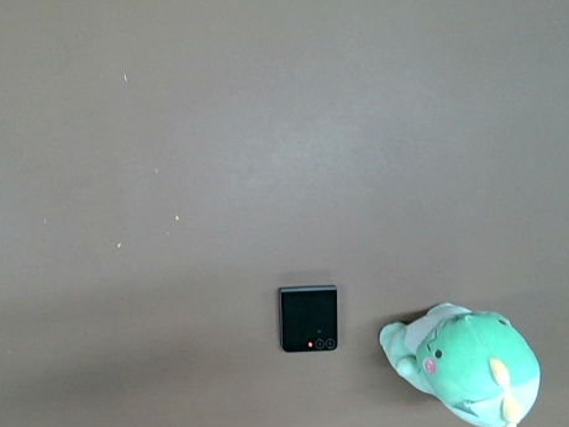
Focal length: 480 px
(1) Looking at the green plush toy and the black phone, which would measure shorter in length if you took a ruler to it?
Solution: the black phone
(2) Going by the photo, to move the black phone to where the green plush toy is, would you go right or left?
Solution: right
